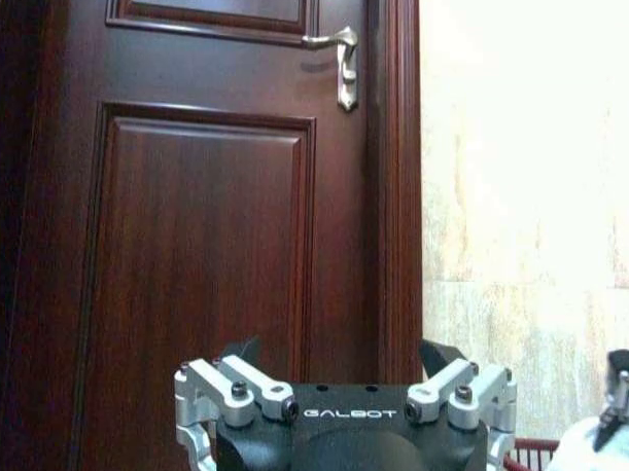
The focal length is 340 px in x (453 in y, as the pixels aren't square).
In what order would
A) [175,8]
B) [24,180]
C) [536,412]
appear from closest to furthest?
[536,412]
[24,180]
[175,8]

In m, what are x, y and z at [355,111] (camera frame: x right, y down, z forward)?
(0.090, -0.200, 0.719)

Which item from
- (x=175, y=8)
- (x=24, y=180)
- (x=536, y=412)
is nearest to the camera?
(x=536, y=412)

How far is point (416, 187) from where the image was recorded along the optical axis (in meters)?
0.595

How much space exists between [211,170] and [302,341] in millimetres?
318

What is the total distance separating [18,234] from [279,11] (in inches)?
23.68

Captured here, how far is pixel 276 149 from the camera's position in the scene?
2.294ft

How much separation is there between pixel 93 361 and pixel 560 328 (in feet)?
2.860

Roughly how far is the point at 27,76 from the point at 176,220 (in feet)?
1.099

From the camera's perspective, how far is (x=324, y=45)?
693 millimetres

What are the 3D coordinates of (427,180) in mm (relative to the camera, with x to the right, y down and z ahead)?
(212, -76, 617)

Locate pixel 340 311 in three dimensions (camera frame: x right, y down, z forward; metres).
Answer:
(0.053, 0.115, 0.677)

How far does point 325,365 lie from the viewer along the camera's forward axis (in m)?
0.667

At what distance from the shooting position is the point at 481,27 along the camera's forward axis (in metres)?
0.664

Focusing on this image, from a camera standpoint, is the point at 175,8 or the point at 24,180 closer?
the point at 24,180

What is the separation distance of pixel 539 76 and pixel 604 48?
0.525 ft

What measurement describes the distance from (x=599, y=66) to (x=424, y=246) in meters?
0.485

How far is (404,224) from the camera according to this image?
1.921 ft

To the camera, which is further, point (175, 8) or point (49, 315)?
point (175, 8)

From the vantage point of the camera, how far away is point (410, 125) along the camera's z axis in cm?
60.6

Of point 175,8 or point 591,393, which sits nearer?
point 591,393

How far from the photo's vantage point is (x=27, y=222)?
0.634 metres

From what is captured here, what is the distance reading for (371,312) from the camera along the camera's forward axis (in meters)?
0.630
